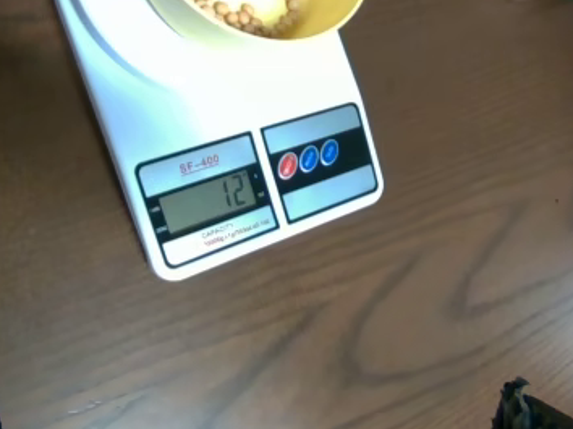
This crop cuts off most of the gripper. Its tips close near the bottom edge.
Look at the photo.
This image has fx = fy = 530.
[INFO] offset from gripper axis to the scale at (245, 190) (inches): left: 0.1, down: 1.2
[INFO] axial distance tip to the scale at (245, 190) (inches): 7.7
